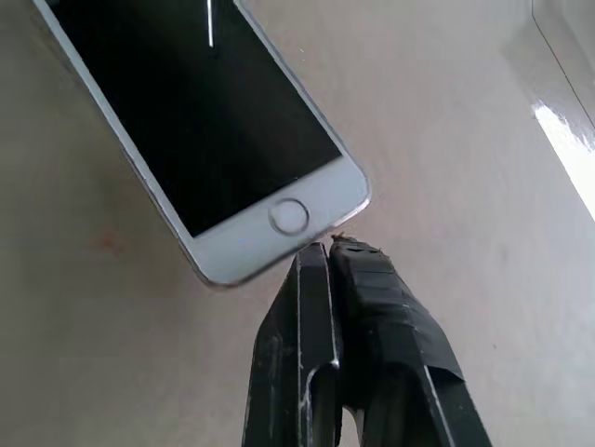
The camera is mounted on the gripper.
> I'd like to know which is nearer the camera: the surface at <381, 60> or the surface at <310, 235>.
surface at <310, 235>
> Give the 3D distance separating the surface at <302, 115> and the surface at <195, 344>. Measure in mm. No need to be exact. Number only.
70
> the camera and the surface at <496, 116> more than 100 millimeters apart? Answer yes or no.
Yes
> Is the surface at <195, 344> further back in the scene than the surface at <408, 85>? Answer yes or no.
No
